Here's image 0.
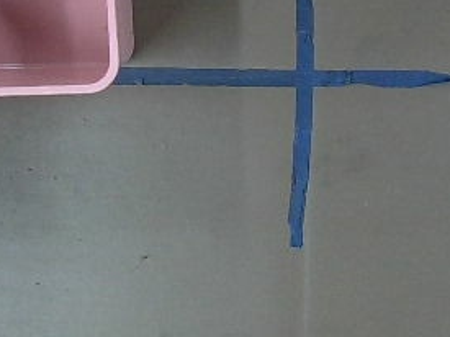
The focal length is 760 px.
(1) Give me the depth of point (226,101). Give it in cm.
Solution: 44.8cm
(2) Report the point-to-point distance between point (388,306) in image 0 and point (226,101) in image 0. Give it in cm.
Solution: 16.0cm
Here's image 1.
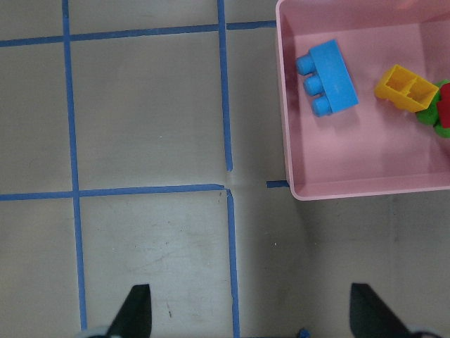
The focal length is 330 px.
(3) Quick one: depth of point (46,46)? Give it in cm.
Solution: 50.5cm
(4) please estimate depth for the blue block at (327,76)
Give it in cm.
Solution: 44.9cm
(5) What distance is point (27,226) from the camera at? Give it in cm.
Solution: 51.4cm
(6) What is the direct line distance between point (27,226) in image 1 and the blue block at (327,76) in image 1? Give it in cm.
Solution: 50.8cm
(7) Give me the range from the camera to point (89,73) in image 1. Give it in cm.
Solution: 50.3cm
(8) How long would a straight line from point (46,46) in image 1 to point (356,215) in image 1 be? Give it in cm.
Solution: 54.3cm
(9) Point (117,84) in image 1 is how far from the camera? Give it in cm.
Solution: 50.1cm
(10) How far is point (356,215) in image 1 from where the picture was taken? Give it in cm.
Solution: 48.9cm
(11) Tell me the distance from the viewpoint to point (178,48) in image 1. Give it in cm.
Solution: 49.5cm
